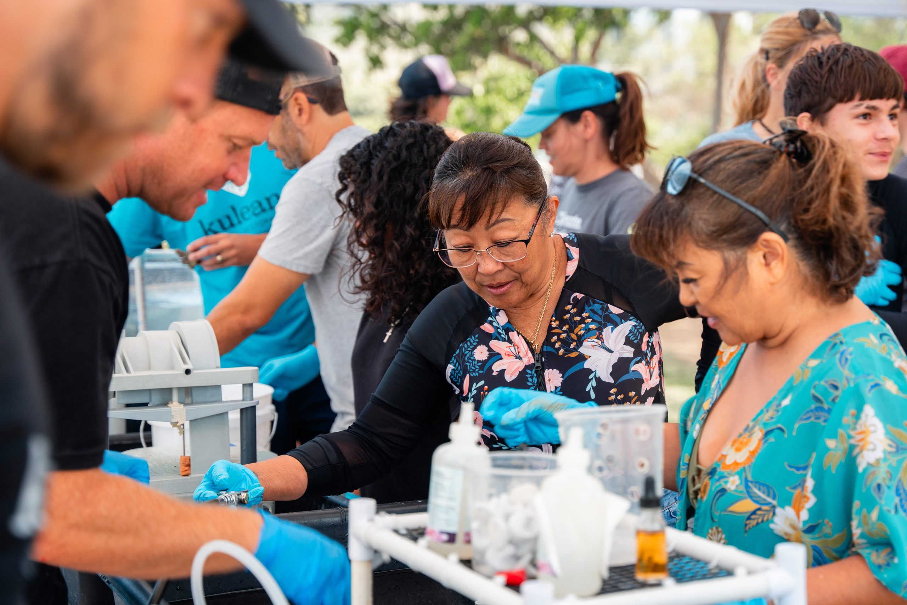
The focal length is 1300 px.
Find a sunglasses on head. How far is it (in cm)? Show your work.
Location: (687, 173)
Edges: (666, 168), (786, 234)
Apparent size = √((786 − 666)² + (234 − 168)²) = 137 px
Physical size ≈ 16.4 cm
Distance from the camera = focal length × physical size / apparent size = 1300 × 16.4 / 137 = 155.6 cm
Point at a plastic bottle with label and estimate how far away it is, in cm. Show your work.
Location: (572, 522)
Edges: (570, 593), (572, 428)
Apparent size = √((572 − 570)² + (593 − 428)²) = 165 px
Physical size ≈ 15.8 cm
Distance from the camera = focal length × physical size / apparent size = 1300 × 15.8 / 165 = 124.5 cm
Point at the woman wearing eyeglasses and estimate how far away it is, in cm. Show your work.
Location: (500, 328)
Edges: (271, 499), (627, 237)
Apparent size = √((627 − 271)² + (499 − 237)²) = 442 px
Physical size ≈ 64.0 cm
Distance from the camera = focal length × physical size / apparent size = 1300 × 64.0 / 442 = 188.2 cm
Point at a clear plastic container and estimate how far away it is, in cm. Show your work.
Location: (621, 457)
Edges: (614, 406), (634, 562)
Apparent size = √((634 − 614)² + (562 − 406)²) = 157 px
Physical size ≈ 16.4 cm
Distance from the camera = focal length × physical size / apparent size = 1300 × 16.4 / 157 = 135.8 cm
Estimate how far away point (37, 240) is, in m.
1.297
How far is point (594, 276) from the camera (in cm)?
191.7
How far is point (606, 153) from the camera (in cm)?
287.3
